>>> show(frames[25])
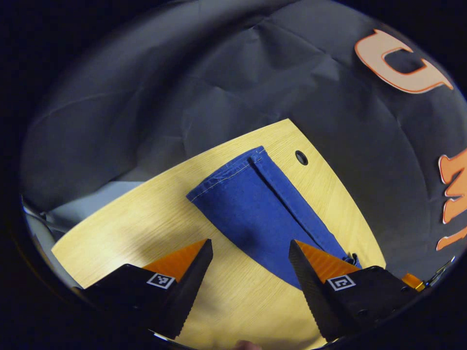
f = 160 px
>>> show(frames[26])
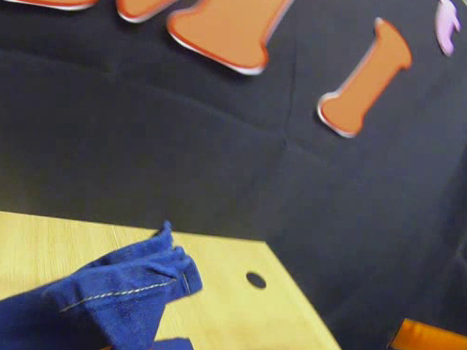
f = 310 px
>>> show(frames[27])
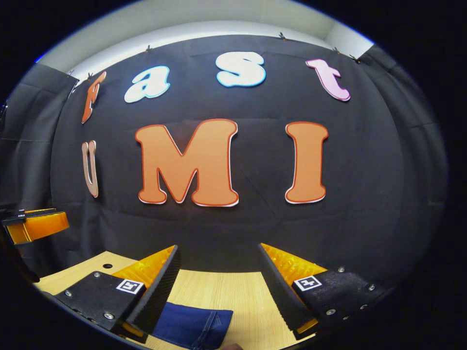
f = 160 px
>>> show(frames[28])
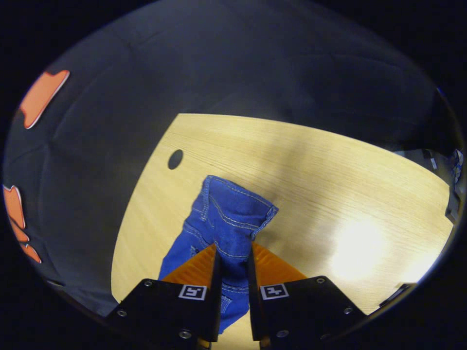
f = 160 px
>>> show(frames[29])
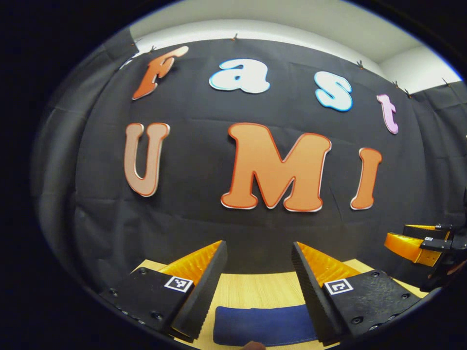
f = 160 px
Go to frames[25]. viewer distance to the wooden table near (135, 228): 17.8 centimetres
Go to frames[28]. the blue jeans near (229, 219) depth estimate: 14.8 centimetres
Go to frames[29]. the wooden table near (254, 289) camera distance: 47.9 centimetres
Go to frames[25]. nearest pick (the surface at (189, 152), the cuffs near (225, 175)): The cuffs near (225, 175)
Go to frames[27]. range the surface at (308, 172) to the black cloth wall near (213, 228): 38.2 centimetres
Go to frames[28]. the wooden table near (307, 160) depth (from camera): 20.1 centimetres
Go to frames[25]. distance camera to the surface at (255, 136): 41.3 centimetres
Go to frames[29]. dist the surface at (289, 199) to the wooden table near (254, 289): 46.4 centimetres
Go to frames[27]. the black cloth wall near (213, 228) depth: 49.1 centimetres
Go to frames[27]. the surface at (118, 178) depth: 49.9 centimetres
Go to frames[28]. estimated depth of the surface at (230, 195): 16.4 centimetres
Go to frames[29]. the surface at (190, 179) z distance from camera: 50.6 centimetres
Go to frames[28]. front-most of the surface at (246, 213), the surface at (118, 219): The surface at (246, 213)
